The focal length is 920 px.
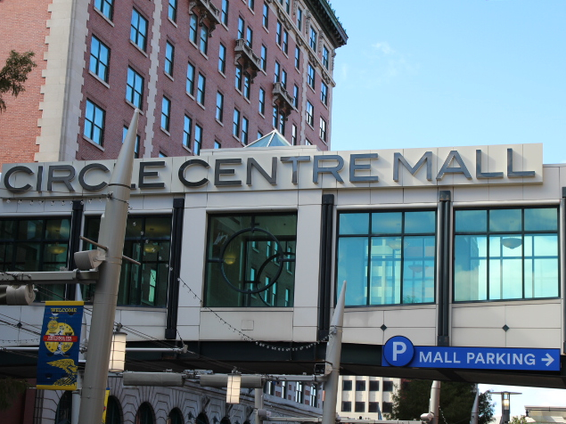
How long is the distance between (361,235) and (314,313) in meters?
3.44

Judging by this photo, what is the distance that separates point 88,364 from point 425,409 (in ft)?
204

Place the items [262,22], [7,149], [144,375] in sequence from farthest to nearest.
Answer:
[262,22] > [7,149] > [144,375]

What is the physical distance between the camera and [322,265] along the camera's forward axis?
3458 cm

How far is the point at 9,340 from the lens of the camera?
36.7 metres

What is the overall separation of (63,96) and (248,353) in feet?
58.8

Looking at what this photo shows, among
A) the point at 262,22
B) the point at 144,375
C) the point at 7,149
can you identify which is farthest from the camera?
the point at 262,22

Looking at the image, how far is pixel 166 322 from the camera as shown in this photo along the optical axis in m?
35.6

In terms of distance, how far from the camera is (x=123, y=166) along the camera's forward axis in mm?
18219

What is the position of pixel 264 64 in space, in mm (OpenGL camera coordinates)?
(-1486, 11712, -73301)

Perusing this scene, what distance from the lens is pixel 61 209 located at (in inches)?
1483

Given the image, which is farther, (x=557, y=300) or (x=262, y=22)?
(x=262, y=22)

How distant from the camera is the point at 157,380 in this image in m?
31.8

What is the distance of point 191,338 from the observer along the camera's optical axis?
35.1 meters

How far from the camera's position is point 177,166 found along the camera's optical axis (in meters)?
37.1

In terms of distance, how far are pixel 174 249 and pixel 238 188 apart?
137 inches

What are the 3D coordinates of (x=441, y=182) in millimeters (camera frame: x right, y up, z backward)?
(5847, 1101, -34092)

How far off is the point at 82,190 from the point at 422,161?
13.7 meters

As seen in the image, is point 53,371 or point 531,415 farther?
point 531,415

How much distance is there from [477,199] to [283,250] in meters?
7.51

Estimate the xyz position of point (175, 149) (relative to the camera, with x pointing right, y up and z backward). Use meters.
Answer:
(-6.68, 3.89, -57.09)

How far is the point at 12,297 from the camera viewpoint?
763 inches

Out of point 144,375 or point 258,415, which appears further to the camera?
point 258,415
